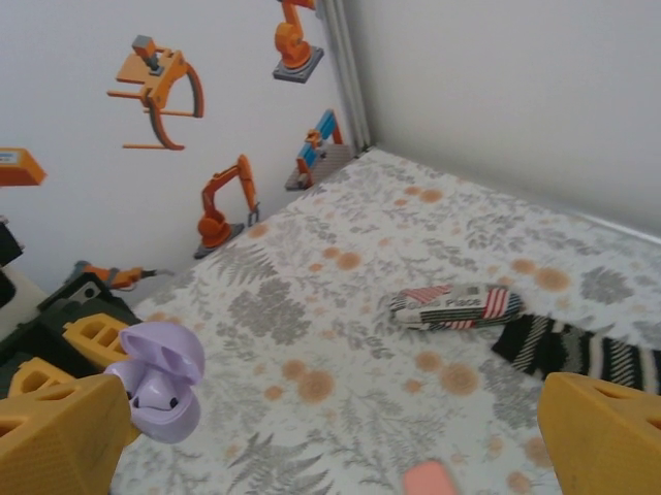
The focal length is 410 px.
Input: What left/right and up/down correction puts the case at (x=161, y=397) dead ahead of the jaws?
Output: Left: 71 millimeters and down: 58 millimeters
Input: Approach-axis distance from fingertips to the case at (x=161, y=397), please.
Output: Approximately 53 millimeters
